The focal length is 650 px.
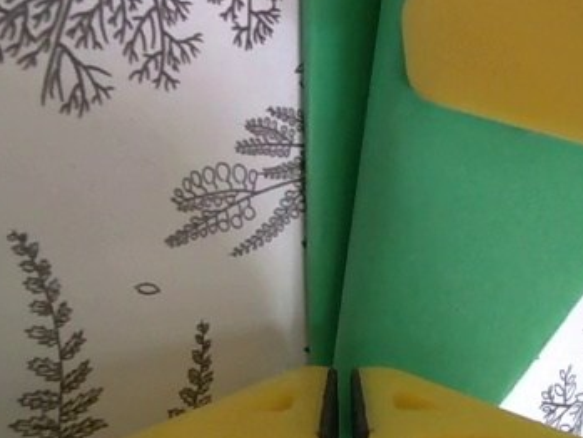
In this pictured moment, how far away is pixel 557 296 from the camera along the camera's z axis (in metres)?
0.095

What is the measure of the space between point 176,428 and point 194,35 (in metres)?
0.050

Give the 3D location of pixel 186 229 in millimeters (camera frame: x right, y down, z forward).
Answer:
(-14, 1, 92)

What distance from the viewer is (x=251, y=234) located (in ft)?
0.320

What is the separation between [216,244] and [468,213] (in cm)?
3.6

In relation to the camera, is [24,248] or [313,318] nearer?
[24,248]

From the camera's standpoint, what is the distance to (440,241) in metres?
0.093

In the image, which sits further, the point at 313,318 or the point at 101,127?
the point at 313,318

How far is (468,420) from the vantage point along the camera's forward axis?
73mm

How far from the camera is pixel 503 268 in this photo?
94 millimetres

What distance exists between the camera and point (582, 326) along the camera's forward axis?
0.487ft

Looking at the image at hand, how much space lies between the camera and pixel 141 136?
0.284 ft

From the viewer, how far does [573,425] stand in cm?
15.0

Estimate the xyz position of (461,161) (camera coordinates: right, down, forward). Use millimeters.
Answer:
(24, -8, 90)

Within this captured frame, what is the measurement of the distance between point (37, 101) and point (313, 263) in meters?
0.046

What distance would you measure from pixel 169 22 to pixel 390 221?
41mm

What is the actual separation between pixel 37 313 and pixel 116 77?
1.21 inches

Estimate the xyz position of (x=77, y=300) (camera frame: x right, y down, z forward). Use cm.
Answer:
(-2.7, 1.0, 8.5)

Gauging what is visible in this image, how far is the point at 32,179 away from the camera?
80 mm

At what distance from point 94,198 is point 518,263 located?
0.059 meters
